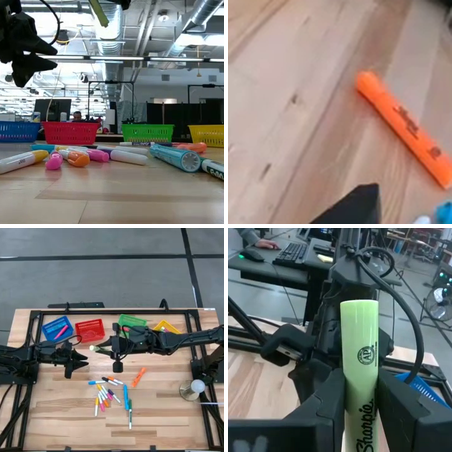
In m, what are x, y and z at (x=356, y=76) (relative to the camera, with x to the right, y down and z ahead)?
(0.016, -0.031, 0.436)

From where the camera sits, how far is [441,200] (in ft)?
1.195

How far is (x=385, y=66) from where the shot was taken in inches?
18.48

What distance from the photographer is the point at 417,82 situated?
47.0cm

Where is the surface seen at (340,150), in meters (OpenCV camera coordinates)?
(0.001, 0.028, 0.361)

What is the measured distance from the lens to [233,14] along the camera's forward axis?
1.403ft

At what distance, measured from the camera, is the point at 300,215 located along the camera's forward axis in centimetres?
30.5

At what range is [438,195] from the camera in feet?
1.204

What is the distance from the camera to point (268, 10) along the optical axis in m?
0.456

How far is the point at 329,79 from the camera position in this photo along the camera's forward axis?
41.6 centimetres

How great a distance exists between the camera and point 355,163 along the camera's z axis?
0.357 metres

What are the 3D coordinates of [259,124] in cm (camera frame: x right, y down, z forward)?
(-5.3, 0.9, 34.7)
